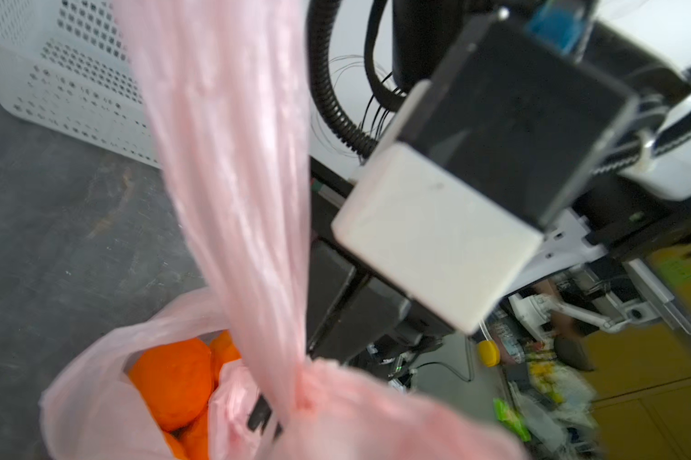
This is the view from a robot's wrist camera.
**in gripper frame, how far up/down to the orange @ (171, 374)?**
5.0 in down

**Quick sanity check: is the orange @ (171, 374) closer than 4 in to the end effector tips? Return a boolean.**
False

